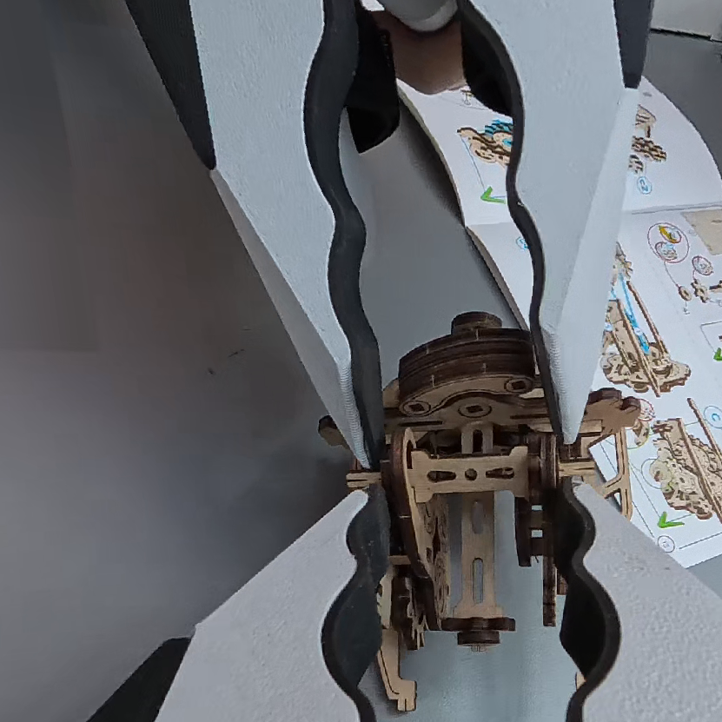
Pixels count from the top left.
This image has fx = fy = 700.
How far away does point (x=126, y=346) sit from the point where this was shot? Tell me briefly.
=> Around 227 mm.
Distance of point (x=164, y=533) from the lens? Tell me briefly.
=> Somewhere near 191 mm.
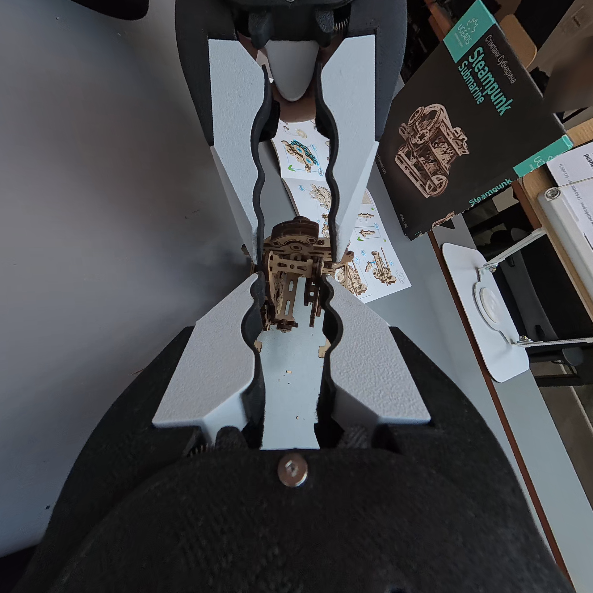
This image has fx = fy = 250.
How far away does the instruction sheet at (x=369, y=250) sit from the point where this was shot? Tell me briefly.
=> Around 300 mm.
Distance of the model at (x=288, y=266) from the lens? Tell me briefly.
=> Somewhere near 151 mm.
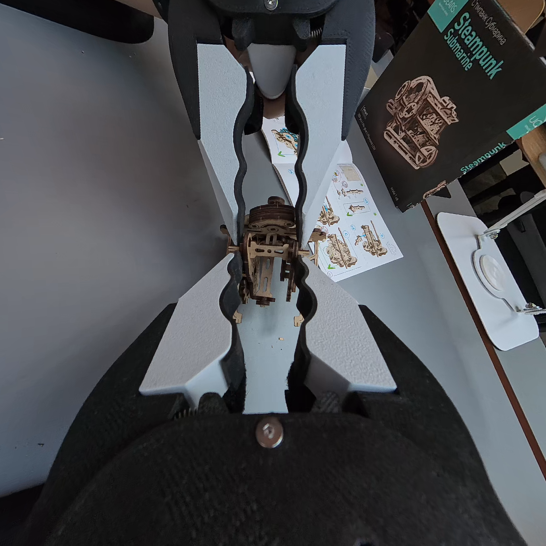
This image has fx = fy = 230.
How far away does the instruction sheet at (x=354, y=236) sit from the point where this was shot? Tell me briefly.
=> Around 280 mm.
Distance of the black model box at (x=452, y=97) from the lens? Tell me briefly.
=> Somewhere near 265 mm.
